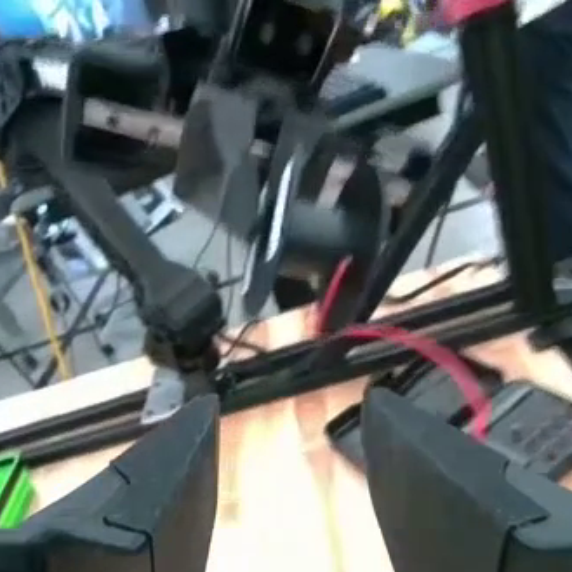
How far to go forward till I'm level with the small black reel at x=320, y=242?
8.9 cm
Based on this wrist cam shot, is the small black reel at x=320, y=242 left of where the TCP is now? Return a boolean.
false
